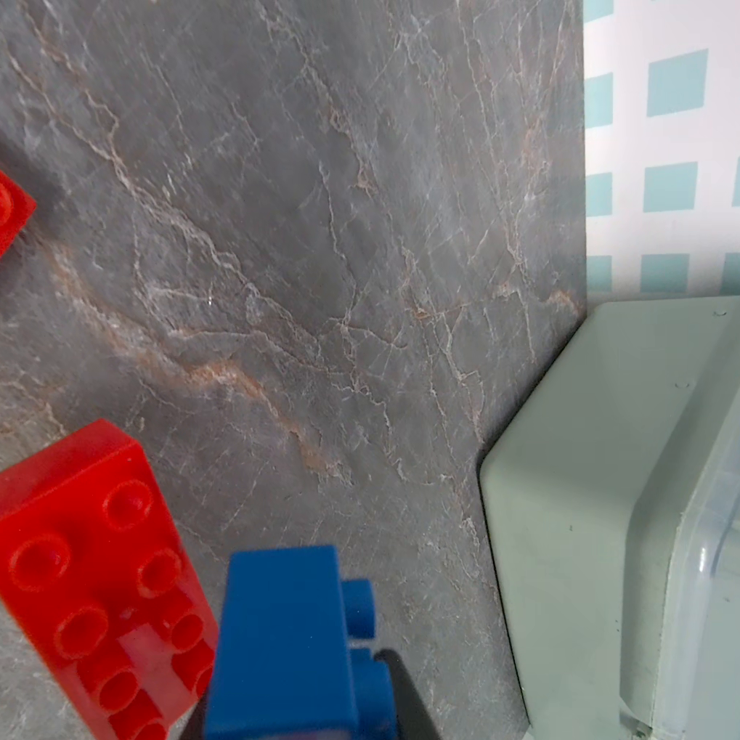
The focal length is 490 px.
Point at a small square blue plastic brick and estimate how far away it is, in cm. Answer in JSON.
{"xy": [299, 714], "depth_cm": 6.4}
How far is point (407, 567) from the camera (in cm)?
28.1
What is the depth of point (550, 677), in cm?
38.2
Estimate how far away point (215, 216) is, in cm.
15.7
